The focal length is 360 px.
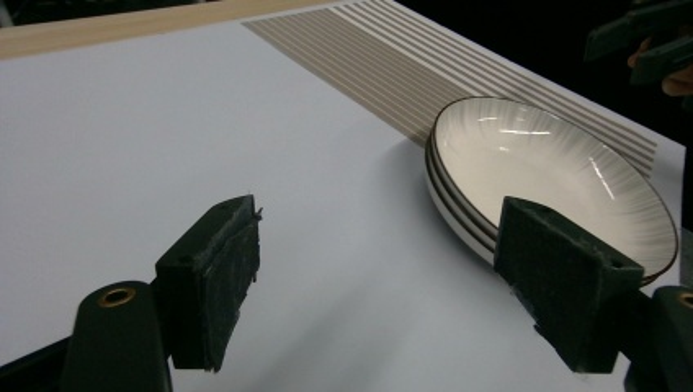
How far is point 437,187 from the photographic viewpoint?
23.6 cm

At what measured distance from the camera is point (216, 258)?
0.072 meters

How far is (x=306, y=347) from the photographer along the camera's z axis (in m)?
0.182

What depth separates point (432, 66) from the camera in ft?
1.479

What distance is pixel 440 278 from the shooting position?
231mm

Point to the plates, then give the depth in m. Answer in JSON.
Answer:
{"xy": [523, 155], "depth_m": 0.320}

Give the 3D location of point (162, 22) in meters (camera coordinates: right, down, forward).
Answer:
(-0.202, -0.191, 0.386)

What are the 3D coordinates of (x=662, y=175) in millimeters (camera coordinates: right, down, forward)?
(351, -23, 391)

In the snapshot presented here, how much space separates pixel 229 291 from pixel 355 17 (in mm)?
501

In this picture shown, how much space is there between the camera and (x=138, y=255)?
7.59 inches

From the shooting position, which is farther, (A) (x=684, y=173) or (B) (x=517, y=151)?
(A) (x=684, y=173)

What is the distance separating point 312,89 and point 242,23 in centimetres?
14.1

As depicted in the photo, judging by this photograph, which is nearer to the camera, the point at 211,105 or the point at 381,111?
the point at 211,105

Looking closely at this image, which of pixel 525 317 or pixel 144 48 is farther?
pixel 144 48

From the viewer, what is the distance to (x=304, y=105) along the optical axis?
328 mm

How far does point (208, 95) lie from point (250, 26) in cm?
15.1

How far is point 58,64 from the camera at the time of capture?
0.285 meters

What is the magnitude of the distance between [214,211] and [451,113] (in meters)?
0.249
